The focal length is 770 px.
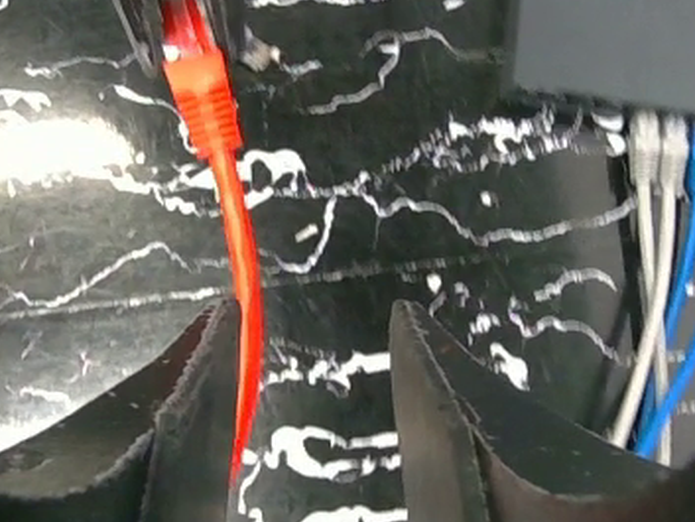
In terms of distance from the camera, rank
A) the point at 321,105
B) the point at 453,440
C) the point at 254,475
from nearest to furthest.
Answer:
the point at 453,440 < the point at 254,475 < the point at 321,105

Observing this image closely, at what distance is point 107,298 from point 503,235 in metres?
0.191

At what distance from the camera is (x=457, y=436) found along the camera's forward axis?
0.278 ft

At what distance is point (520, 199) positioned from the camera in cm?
38.0

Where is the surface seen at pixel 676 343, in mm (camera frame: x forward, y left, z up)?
(379, -159, -40)

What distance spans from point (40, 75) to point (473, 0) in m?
0.220

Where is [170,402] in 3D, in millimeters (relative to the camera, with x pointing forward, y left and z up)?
(94, 22, -17)

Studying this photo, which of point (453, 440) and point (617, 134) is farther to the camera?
point (617, 134)

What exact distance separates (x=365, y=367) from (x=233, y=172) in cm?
20.3

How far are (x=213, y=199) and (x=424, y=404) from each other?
0.279m

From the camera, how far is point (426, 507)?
0.337 feet

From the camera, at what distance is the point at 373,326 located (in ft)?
1.201

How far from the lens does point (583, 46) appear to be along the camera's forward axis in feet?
1.202

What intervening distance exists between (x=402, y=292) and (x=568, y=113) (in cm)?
12.5

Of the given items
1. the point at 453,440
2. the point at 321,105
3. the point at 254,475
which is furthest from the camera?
the point at 321,105

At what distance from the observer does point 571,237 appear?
381 mm

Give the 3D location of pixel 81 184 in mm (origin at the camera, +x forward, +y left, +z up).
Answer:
(361, 127, 37)

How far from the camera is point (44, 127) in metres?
0.363

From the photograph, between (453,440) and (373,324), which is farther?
(373,324)

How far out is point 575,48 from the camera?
0.366m

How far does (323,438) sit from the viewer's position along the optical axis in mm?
358

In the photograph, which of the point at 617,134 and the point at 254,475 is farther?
the point at 617,134

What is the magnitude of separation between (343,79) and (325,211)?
2.65 inches
